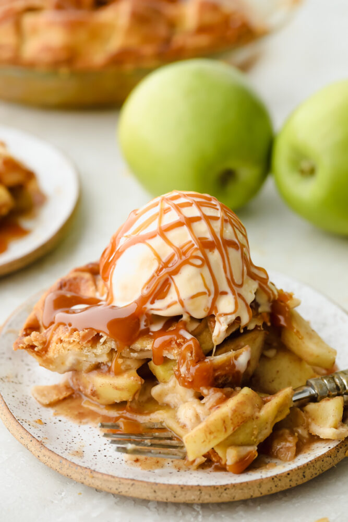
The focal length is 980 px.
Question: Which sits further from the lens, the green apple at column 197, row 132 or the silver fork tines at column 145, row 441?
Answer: That's the green apple.

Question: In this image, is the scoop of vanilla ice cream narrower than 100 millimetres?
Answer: yes

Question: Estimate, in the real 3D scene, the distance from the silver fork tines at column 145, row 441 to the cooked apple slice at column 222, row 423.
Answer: ~33 millimetres

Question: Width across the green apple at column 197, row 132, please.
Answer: Looks like 75 millimetres.

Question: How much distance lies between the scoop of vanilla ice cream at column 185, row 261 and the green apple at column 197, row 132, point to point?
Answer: It comes to 153 millimetres.

